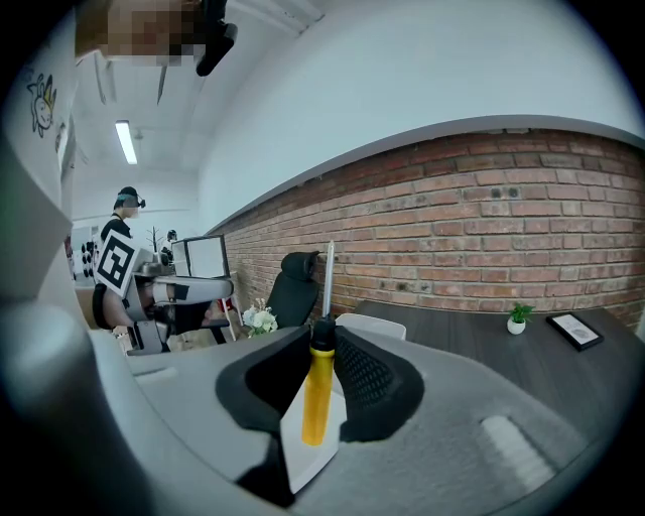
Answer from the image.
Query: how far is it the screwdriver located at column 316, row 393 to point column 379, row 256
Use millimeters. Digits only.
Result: 625
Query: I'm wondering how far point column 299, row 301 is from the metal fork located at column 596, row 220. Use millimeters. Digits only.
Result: No metal fork in this image
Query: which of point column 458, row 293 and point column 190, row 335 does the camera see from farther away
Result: point column 190, row 335
